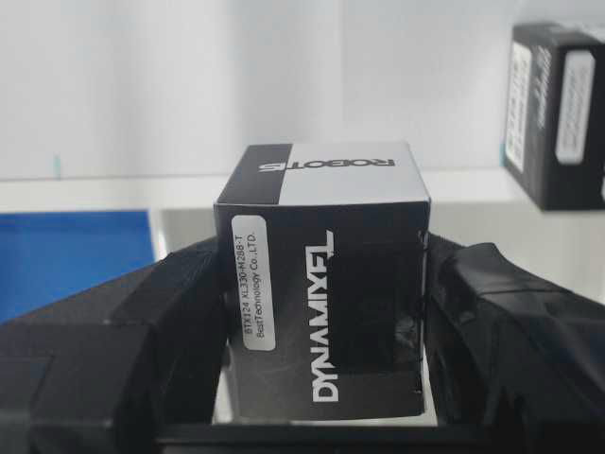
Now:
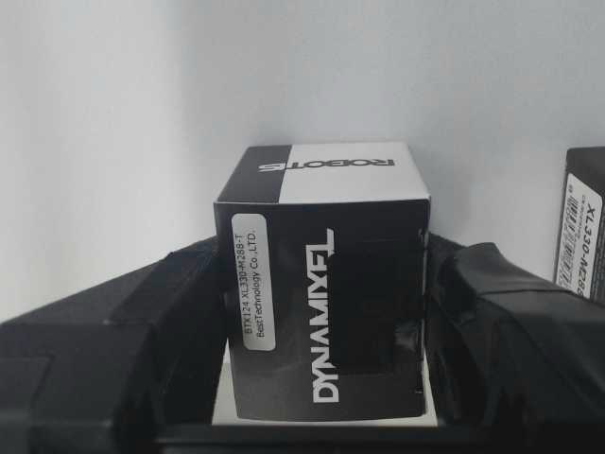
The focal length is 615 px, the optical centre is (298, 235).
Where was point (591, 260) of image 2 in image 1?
[526, 102]
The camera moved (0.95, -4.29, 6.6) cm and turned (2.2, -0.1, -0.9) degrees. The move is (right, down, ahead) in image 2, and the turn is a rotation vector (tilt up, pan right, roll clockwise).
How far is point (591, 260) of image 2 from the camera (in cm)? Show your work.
In image 1: (526, 102)
Lens distortion: small
Corrected for the turn = (526, 102) rotated by (-2.2, 0.1, 0.9) degrees = (527, 130)
Disparity in y = 130 - 260 = -130 px
Pixels from centre = 130 - 235 = -105 px
Depth = (focal length · move down - pixels from centre · move ahead) / disparity = (615 · (-4.29) - (-105) · 6.6) / (-130) = (-2638.35 - (-693)) / (-130) = -1945.35 / (-130) = 15.0 cm
